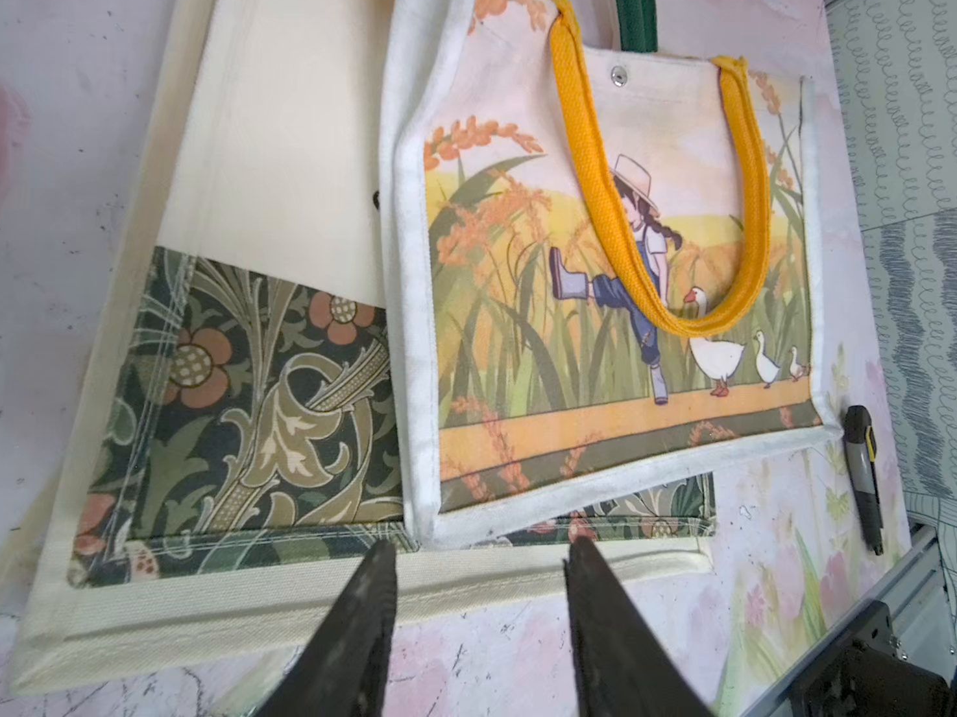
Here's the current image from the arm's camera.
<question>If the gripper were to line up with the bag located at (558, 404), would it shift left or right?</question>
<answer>For the bag located at (558, 404), it's right.</answer>
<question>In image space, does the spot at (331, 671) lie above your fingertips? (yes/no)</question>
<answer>No.</answer>
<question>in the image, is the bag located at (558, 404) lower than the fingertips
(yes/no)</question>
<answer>No.</answer>
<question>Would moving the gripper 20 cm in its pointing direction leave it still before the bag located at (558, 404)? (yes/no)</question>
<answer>no</answer>
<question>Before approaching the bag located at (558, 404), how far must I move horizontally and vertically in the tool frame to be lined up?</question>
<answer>Shift 3.8 cm to the right and 5.0 cm down.</answer>
